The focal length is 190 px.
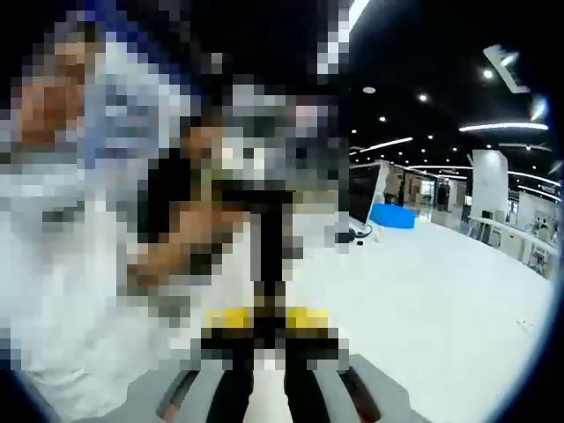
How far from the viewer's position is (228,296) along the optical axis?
10.58 inches

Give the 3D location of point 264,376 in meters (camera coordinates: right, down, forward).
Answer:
(-0.009, 0.156, 0.135)

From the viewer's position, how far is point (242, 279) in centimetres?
32.6

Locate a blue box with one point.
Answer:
[397,216]

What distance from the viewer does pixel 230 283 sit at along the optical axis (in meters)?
0.309

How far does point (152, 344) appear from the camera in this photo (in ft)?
0.478

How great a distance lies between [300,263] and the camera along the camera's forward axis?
413 mm

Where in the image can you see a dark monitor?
(361, 198)

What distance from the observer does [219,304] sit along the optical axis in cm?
24.5

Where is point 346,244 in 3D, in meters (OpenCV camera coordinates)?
(0.227, 0.077, 0.540)

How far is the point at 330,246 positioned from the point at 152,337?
48.4 cm

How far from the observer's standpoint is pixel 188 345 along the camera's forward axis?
16.0cm

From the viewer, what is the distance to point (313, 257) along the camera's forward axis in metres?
0.444
